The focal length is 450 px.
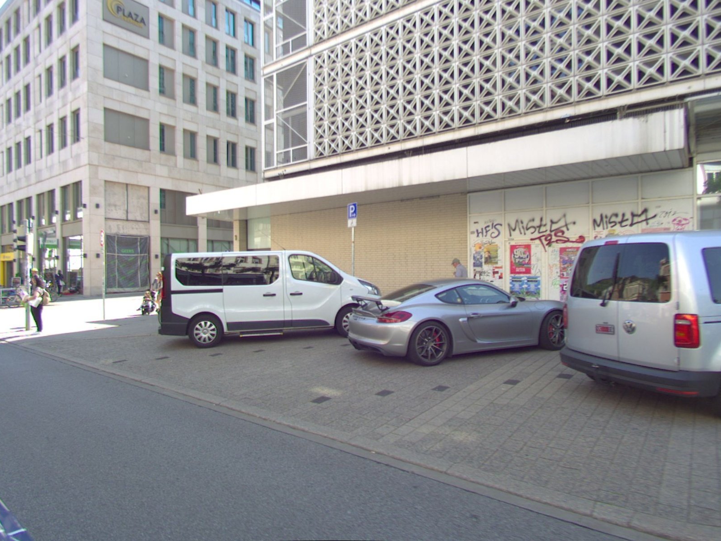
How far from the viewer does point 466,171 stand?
11390mm

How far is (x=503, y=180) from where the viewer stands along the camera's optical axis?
13.5m

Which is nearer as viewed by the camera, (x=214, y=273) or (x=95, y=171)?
(x=214, y=273)

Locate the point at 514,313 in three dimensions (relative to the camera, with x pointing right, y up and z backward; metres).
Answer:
(2.52, -0.68, -7.52)

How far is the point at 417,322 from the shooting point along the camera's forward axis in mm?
6732

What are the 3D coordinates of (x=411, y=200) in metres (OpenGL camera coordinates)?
(1.72, 2.31, -15.39)

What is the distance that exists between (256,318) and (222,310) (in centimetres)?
70

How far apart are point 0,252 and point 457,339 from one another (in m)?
49.4

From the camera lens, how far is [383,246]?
1607cm

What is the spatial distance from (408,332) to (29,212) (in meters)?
42.2

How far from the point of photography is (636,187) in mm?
11652

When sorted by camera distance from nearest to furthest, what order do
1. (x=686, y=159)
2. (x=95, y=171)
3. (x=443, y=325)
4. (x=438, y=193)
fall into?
(x=443, y=325)
(x=686, y=159)
(x=438, y=193)
(x=95, y=171)

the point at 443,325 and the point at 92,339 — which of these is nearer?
the point at 443,325

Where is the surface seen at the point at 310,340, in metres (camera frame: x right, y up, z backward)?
(-1.08, -1.47, -9.66)

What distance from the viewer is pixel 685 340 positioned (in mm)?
4164

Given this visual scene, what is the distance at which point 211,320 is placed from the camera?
8951mm

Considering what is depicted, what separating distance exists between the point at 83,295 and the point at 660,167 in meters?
32.5

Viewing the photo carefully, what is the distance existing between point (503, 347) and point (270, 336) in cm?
458

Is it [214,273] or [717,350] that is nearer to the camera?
[717,350]

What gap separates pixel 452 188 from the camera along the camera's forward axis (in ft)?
47.5

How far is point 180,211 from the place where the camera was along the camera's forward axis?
114 ft

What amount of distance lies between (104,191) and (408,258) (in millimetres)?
25041

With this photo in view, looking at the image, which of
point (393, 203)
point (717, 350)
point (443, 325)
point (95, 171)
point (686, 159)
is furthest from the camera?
point (95, 171)
